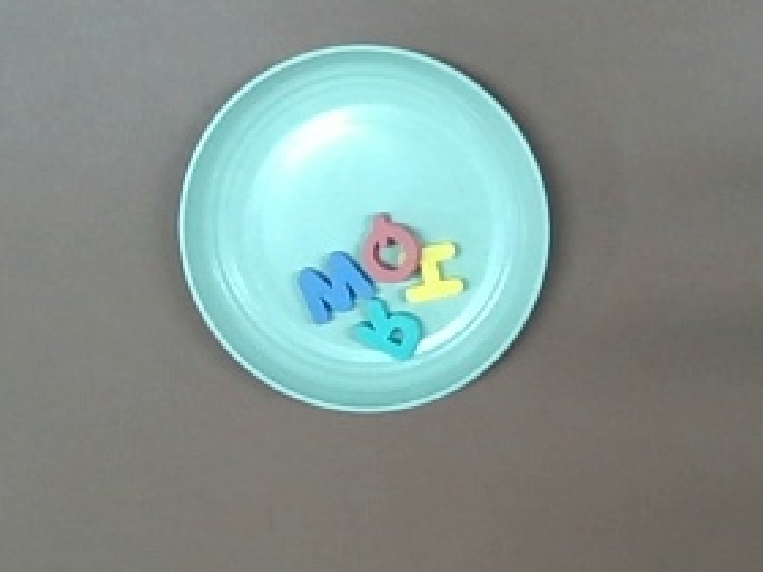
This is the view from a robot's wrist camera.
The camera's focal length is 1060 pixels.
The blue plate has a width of 19.8 cm.
